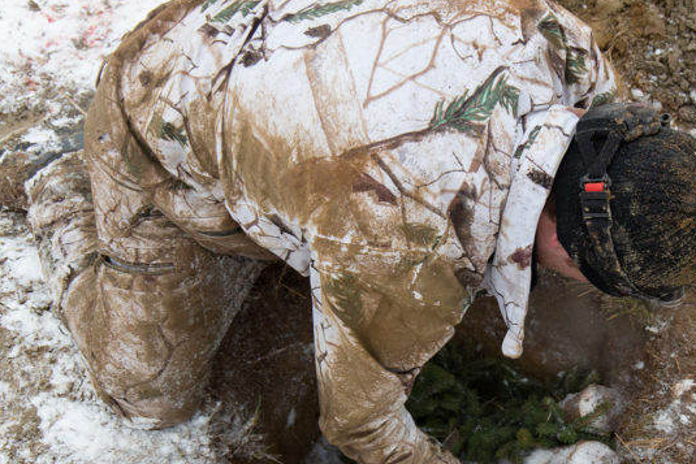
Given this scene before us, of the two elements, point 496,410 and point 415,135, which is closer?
point 415,135

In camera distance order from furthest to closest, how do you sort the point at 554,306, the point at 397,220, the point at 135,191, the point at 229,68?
the point at 554,306
the point at 135,191
the point at 229,68
the point at 397,220

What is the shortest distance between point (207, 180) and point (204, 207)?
0.17 m

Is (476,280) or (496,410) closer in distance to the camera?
(476,280)

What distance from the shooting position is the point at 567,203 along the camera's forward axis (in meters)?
1.69

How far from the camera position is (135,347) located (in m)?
2.62

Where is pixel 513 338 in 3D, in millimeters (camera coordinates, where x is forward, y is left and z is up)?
(1866, -487, -314)

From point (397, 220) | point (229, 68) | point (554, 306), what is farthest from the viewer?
point (554, 306)

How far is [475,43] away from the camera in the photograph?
1.84 metres

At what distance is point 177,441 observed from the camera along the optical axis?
2.78 meters

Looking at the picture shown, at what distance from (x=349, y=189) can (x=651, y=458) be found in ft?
5.44

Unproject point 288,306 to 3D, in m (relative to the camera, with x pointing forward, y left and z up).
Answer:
(3.36, 0.29, -0.38)

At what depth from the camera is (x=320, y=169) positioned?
1.78 meters

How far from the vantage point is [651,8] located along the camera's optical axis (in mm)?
3160

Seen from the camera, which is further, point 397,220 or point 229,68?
point 229,68

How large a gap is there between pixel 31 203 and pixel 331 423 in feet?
6.11

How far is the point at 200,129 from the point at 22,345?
58.0 inches

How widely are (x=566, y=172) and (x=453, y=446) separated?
177 cm

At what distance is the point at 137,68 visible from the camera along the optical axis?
2231mm

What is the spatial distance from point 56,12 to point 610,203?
137 inches

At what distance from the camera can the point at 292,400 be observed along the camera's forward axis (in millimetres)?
3326

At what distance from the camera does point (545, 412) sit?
2.87 metres

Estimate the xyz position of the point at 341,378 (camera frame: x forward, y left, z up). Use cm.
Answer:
(188, 2, -43)
